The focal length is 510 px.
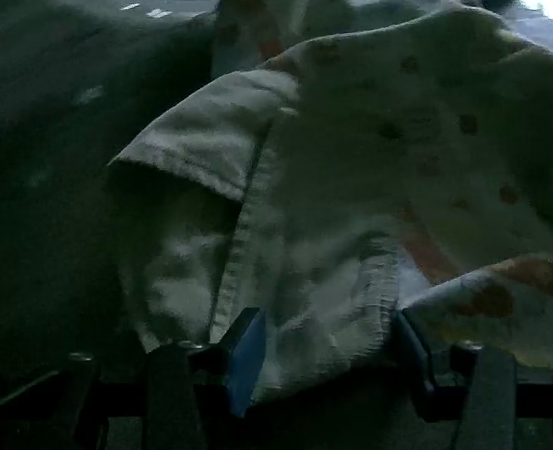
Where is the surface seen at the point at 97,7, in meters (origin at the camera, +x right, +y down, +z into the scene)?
(-0.130, -0.151, 0.324)

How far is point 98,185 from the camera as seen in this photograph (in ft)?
0.758

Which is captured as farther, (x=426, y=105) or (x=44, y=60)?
(x=44, y=60)

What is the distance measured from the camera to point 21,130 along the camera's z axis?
0.259 m

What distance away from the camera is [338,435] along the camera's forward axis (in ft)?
0.531

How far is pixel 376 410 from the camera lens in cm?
16.6

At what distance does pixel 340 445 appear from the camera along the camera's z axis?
16.0 centimetres

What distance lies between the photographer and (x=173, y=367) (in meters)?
0.086

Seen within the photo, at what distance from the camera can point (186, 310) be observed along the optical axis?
0.496ft

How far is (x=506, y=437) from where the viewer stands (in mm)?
63

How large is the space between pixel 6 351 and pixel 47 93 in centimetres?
15.6

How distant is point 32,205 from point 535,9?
328 mm

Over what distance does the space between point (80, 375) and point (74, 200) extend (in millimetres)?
159

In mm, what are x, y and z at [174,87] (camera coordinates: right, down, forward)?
(-55, -73, 264)

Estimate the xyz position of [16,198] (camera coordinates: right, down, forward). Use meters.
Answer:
(-0.130, -0.012, 0.232)

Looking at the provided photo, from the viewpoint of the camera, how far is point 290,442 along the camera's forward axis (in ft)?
0.531

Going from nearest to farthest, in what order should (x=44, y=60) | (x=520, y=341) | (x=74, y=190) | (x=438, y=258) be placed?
(x=520, y=341), (x=438, y=258), (x=74, y=190), (x=44, y=60)

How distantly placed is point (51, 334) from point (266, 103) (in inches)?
4.91

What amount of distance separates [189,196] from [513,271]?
4.18 inches

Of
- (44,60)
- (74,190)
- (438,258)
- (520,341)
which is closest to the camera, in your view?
(520,341)

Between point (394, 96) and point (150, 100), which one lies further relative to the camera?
point (150, 100)

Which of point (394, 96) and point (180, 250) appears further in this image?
point (394, 96)

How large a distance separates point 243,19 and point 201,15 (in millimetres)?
85
